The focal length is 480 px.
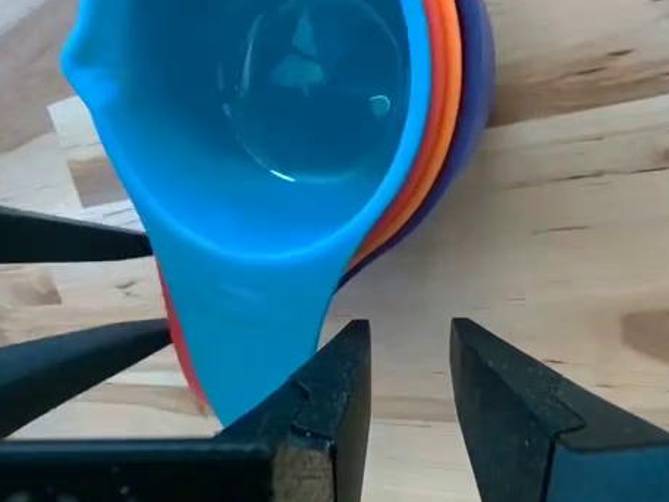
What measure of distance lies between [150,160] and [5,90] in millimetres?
156

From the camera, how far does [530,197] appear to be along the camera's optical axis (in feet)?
0.434

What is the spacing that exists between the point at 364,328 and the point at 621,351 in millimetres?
86

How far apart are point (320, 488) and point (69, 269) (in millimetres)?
224

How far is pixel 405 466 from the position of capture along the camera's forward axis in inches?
7.14

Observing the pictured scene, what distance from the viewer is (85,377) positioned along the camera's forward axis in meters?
0.124

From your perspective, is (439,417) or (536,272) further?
(439,417)

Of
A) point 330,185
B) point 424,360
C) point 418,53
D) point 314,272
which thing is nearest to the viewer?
point 418,53

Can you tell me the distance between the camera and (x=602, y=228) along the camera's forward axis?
0.126 metres

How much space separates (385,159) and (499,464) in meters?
0.080

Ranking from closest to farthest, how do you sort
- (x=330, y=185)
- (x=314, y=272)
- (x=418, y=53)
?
(x=418, y=53) → (x=314, y=272) → (x=330, y=185)

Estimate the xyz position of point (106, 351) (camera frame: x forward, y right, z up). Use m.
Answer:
(0.128, -0.059, -0.026)

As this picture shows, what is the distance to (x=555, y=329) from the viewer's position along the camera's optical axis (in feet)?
0.460

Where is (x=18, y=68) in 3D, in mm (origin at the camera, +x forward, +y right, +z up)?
(208, -131, 76)

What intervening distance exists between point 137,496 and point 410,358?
0.137 meters

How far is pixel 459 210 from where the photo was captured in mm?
142

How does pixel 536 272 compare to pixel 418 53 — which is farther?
pixel 536 272

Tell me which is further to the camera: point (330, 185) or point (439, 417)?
point (439, 417)

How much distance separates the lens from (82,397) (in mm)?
265

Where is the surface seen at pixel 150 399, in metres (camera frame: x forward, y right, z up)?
(0.239, -0.089, -0.073)

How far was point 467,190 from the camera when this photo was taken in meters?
0.140

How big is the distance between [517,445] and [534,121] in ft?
0.297

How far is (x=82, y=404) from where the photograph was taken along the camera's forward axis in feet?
0.875
